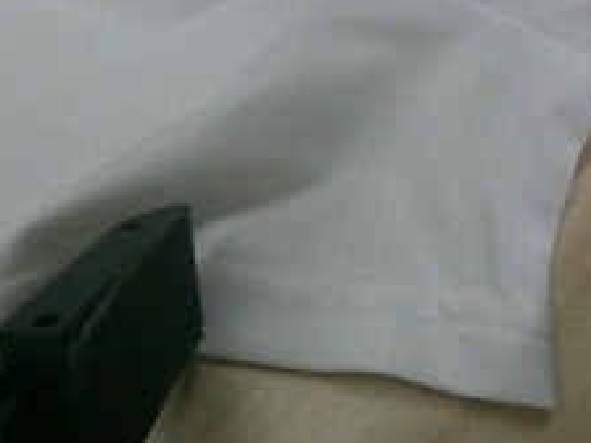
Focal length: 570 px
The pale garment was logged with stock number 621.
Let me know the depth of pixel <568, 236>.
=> 93 mm
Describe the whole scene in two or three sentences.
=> A pale, whitish garment lies spread over a light tan surface, with soft folds and a stitched hem along its lower edge. A dark gripper finger reaches in from the lower left, close to the hem.
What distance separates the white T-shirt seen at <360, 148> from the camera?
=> 107 mm
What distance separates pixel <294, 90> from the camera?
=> 102 mm
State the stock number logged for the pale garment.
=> The pale garment's stock number is 621.
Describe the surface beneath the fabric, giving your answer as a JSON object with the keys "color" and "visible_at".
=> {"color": "light tan", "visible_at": "bottom and right edge"}
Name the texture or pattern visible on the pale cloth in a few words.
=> Faint rows of tiny dots
